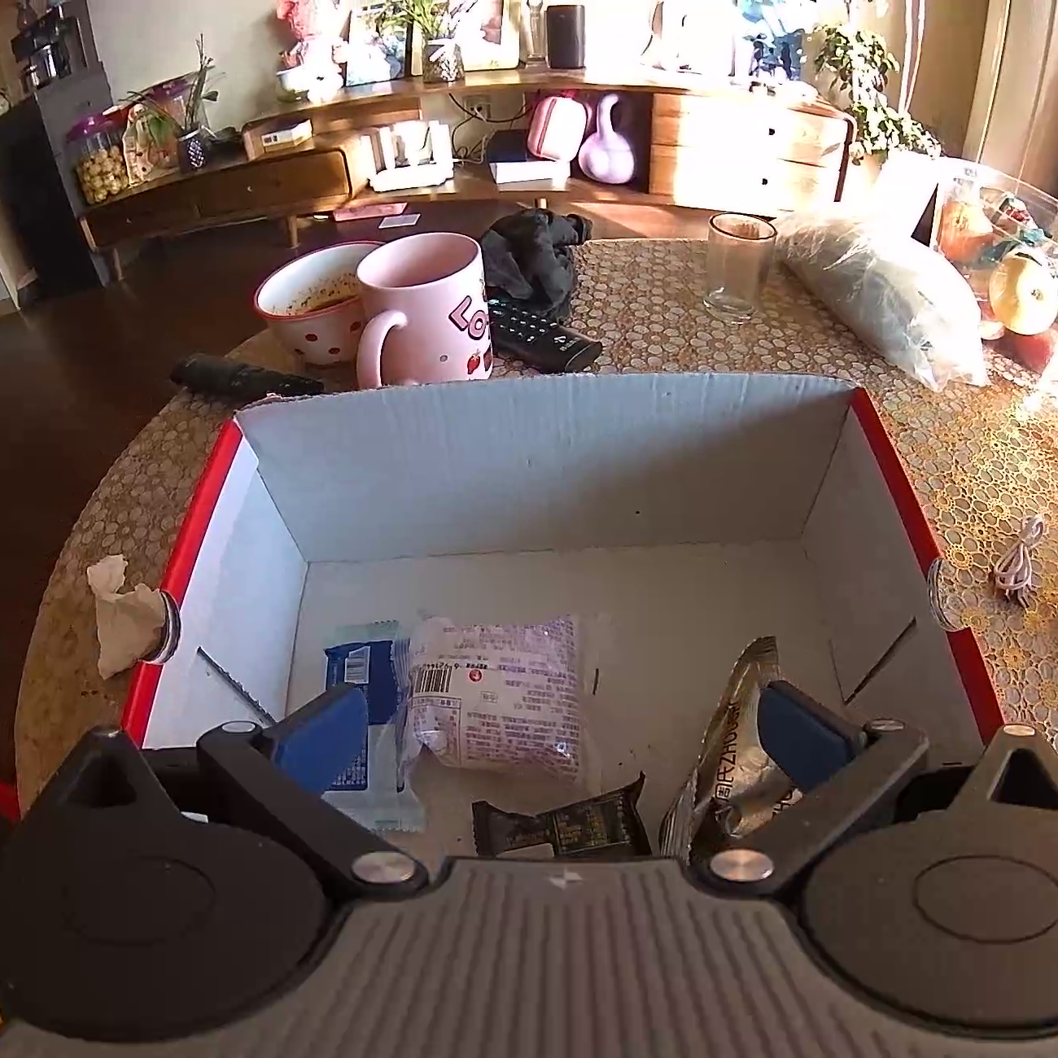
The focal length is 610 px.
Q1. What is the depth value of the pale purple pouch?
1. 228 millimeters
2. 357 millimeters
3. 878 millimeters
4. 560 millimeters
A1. 1

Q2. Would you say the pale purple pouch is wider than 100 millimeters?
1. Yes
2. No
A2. 2

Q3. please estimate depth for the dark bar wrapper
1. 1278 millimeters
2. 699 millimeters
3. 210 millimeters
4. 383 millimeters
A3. 3

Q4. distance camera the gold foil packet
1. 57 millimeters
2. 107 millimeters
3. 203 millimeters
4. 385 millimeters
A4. 3

